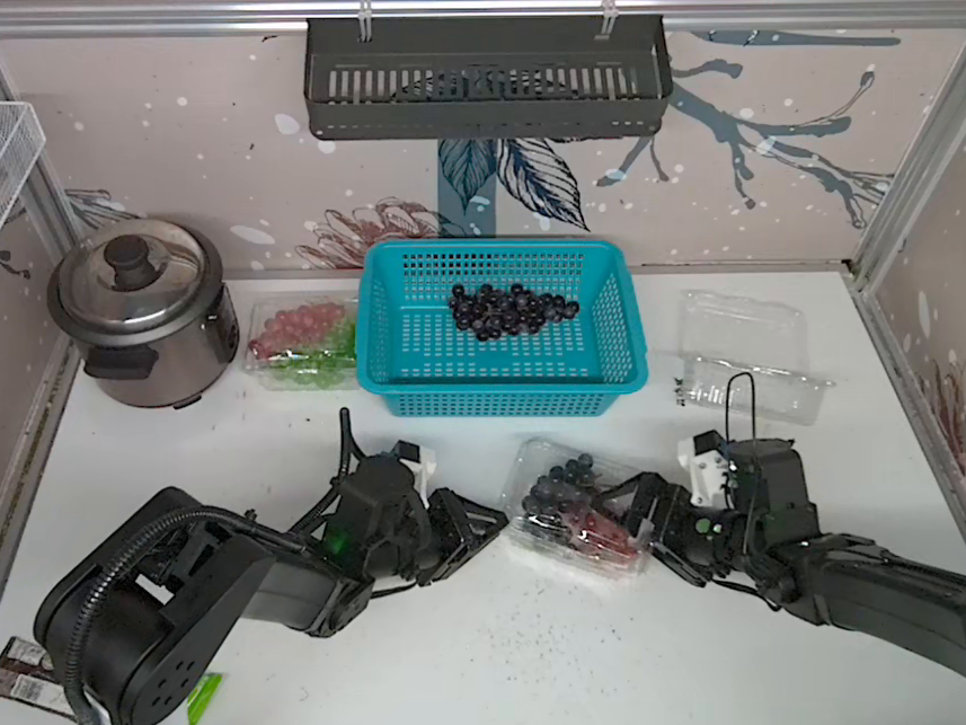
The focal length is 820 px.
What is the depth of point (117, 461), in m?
1.05
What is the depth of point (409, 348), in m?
1.15
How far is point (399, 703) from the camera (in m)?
0.85
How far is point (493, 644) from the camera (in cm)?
88.1
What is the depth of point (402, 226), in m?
1.23
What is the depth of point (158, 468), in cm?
103.5
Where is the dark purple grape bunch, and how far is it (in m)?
(488, 311), 1.146 m
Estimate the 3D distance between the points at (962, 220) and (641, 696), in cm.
72.6
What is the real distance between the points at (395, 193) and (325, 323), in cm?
22.6
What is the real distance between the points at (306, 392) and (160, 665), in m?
0.64
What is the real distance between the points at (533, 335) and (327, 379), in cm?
29.8
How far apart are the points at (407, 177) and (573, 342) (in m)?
0.33
